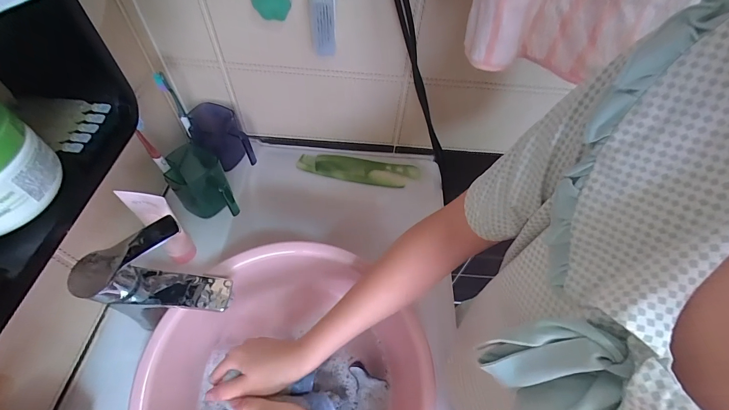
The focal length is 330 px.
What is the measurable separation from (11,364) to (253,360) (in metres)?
0.24

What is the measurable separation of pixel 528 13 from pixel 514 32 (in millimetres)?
16

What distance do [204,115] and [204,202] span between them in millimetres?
181

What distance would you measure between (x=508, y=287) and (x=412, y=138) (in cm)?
42.8

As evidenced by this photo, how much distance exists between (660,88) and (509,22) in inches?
5.24

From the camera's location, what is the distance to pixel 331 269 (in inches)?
19.29

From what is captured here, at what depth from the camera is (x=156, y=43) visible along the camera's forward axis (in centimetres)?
51.8

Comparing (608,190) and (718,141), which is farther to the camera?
(608,190)

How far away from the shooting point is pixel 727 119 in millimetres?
155

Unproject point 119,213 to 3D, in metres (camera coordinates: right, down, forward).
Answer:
(-0.351, 0.013, 0.472)

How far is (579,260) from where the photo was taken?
0.683ft

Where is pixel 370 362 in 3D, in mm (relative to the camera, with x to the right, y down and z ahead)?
(9, 245, 513)

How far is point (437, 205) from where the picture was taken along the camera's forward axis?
63.2cm

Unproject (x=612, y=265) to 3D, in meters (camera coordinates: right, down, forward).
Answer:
(0.144, 0.035, 0.192)

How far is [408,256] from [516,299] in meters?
0.13

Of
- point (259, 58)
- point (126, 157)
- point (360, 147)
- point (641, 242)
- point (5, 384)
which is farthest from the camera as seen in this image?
point (360, 147)

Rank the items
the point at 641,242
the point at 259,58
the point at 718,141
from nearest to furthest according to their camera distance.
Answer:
1. the point at 718,141
2. the point at 641,242
3. the point at 259,58

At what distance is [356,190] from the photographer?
0.64 m

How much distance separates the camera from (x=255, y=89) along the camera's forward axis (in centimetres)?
58.1

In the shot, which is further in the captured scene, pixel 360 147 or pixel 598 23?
pixel 360 147

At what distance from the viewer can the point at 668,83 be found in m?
0.17

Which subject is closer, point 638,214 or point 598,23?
point 638,214

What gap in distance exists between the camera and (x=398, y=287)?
37.1cm
